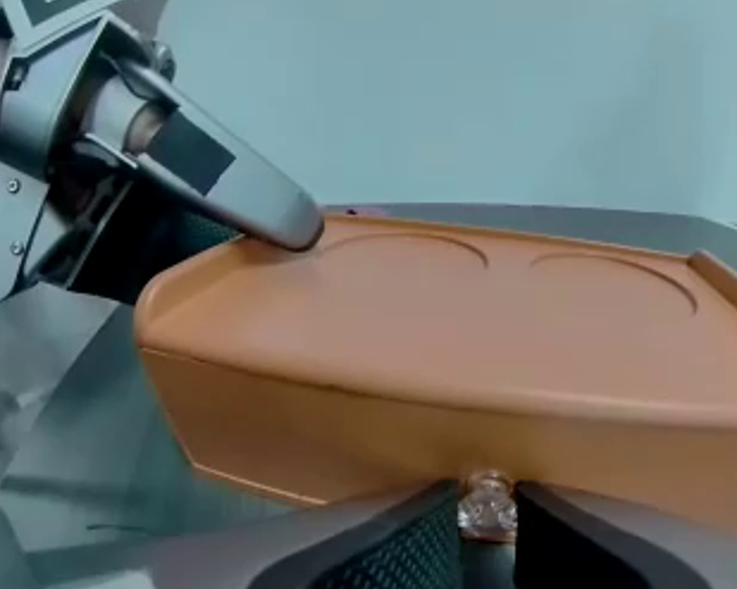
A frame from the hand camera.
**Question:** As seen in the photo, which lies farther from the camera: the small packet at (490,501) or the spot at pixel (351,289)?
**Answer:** the spot at pixel (351,289)

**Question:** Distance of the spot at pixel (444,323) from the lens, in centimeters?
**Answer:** 11.8 centimeters

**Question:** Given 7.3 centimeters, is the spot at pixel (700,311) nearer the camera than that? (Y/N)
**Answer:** N

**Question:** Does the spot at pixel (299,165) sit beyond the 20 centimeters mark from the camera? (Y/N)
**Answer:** Y

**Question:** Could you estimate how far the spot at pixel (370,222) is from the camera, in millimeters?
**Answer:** 201 millimeters

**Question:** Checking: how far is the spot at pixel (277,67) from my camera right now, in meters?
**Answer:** 0.524 meters

